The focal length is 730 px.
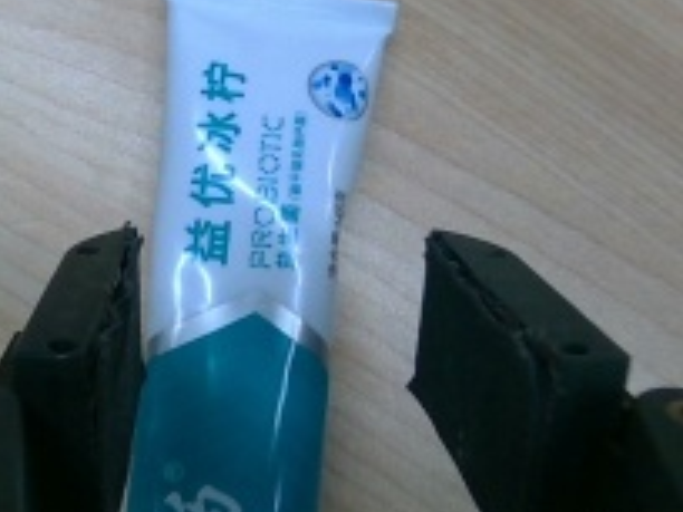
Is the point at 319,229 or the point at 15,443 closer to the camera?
the point at 15,443

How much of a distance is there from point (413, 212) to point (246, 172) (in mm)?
40

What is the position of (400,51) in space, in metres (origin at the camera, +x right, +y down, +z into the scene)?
(0.012, -0.043, 0.156)

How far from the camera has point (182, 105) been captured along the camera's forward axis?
0.432 feet

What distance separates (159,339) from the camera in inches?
4.92

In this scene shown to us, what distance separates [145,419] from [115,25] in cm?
8.1

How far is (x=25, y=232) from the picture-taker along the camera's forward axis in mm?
138

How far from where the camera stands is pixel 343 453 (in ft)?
0.479

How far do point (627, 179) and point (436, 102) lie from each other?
43 mm

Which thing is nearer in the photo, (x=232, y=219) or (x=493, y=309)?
(x=493, y=309)

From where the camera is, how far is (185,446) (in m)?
0.121

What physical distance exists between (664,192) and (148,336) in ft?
0.361

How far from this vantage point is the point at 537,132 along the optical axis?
0.523 ft

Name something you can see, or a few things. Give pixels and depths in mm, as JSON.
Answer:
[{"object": "toothpaste tube", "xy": [249, 306], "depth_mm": 127}]

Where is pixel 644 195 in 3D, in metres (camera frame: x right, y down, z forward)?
(0.061, -0.013, 0.162)

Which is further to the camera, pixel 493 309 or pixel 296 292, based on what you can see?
pixel 296 292

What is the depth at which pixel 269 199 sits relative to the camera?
0.425 feet

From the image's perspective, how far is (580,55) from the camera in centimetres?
16.3
